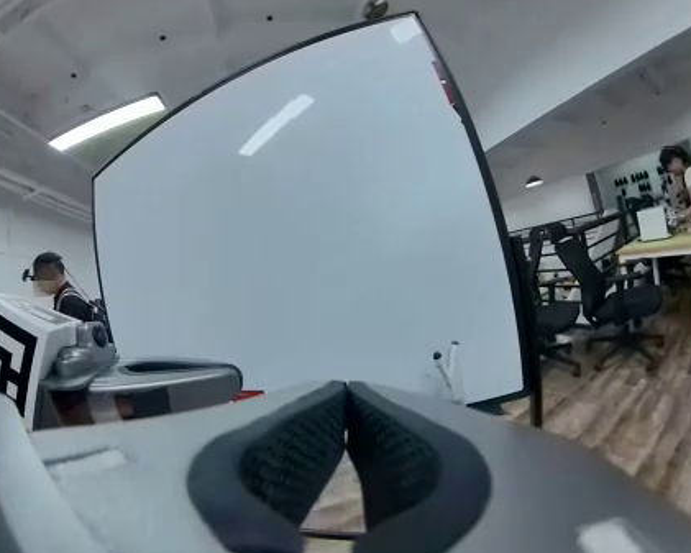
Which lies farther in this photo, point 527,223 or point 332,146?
point 527,223

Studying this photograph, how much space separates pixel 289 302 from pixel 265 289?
0.062m

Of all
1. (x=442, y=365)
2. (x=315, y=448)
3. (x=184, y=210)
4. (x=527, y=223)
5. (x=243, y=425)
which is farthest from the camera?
(x=527, y=223)

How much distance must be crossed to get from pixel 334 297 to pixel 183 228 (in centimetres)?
41.6

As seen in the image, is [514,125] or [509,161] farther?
[509,161]

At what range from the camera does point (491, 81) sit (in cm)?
201.5

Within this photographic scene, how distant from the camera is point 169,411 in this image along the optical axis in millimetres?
130

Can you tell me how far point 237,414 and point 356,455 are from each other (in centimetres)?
6.1

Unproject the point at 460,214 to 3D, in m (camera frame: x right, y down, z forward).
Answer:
(0.215, -0.114, 0.426)

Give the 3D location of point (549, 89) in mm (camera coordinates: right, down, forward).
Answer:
(1910, -1711, 1524)

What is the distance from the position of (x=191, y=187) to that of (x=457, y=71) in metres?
3.306

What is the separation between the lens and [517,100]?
188.5cm

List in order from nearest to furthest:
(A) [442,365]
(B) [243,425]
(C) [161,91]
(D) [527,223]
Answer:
1. (B) [243,425]
2. (A) [442,365]
3. (C) [161,91]
4. (D) [527,223]

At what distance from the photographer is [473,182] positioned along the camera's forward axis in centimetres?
41.5

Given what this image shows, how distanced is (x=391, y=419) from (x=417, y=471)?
2.1cm

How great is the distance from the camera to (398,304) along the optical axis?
463mm

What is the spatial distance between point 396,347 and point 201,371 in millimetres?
380

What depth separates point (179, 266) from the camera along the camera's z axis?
0.556 metres

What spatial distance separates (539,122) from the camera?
1901mm

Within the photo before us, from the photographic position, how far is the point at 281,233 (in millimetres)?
495

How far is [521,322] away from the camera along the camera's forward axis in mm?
418

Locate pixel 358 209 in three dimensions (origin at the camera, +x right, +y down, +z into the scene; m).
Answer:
(0.025, -0.129, 0.461)
